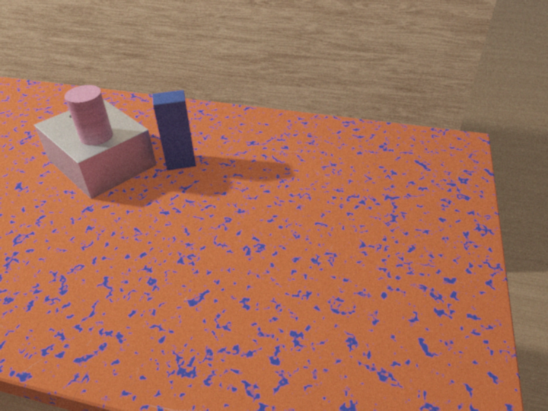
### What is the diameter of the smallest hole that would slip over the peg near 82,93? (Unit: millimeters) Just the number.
42

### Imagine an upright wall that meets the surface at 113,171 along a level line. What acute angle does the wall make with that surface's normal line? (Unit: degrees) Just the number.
90

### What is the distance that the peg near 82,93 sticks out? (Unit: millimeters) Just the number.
61

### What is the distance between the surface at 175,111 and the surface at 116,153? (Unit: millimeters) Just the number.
93

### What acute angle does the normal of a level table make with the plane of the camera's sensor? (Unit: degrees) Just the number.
42

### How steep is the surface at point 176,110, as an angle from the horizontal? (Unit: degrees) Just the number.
90

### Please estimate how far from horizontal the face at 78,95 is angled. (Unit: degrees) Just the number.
0

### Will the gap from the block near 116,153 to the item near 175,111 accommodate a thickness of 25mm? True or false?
False

